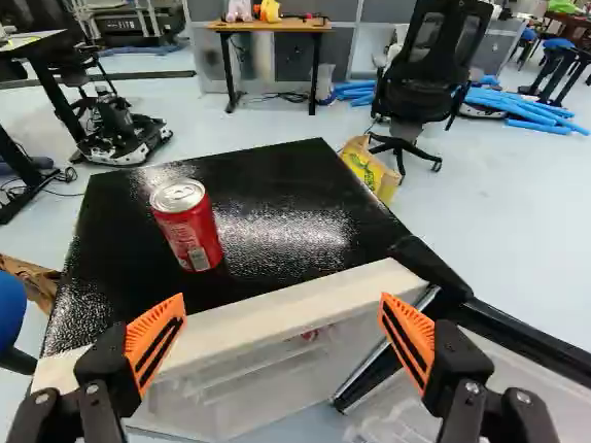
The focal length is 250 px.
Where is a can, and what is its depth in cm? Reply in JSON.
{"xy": [188, 225], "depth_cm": 24.7}
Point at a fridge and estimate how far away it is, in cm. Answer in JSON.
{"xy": [250, 177], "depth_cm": 44.5}
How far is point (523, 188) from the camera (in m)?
1.785
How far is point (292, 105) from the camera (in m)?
2.724
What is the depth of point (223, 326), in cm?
26.3
